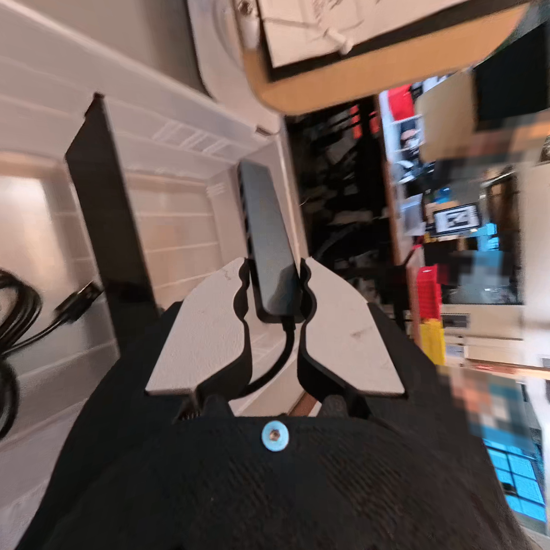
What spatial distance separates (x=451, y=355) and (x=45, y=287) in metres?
2.378

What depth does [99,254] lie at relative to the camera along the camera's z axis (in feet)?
0.555

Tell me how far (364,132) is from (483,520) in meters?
1.782

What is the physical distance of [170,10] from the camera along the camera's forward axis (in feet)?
0.830

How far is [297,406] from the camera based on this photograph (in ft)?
1.355

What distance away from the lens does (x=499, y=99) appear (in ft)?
3.244

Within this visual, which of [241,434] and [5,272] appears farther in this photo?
[5,272]

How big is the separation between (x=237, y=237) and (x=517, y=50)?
55.90 inches

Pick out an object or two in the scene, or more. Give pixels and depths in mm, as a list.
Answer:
- black divider (104, 223): 153 mm
- flat dark grey USB hub (267, 225): 139 mm

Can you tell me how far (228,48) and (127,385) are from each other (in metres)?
0.421

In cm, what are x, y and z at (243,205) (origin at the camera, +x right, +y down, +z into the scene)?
(-2.0, -4.3, 14.1)

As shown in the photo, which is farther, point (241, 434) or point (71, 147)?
point (71, 147)

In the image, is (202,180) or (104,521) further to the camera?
(202,180)

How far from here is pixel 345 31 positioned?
0.200 metres

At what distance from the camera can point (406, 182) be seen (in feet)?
5.154

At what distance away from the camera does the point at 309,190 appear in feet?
6.592

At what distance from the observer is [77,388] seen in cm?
16.8

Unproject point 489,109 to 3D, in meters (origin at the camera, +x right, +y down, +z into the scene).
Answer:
(0.954, -0.736, 1.024)
